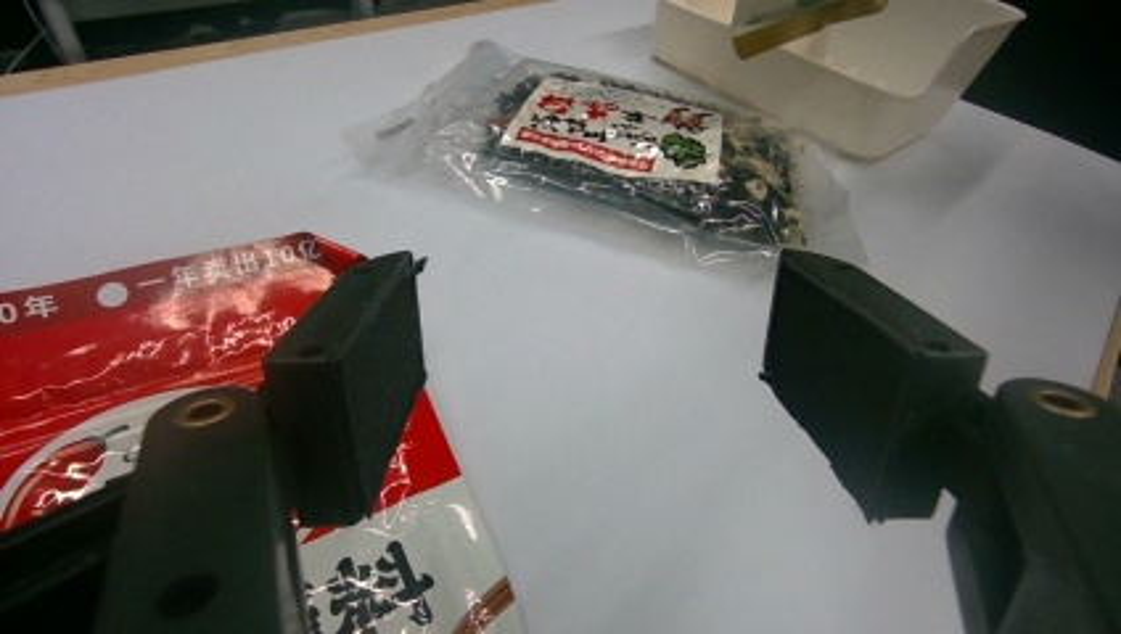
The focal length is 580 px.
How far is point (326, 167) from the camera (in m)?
0.31
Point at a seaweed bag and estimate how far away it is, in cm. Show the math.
Pixel: (538, 128)
Edge pixels: (414, 101), (847, 221)
Size in the image = √((847 − 414)² + (221 − 101)²) = 449 px
Actual size ≈ 27.4 cm
Distance = focal length × actual size / size in the image = 580 × 27.4 / 449 = 35.4 cm
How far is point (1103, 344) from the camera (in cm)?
29.9
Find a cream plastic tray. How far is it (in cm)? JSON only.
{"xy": [863, 83], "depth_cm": 36.8}
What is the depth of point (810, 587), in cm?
18.3
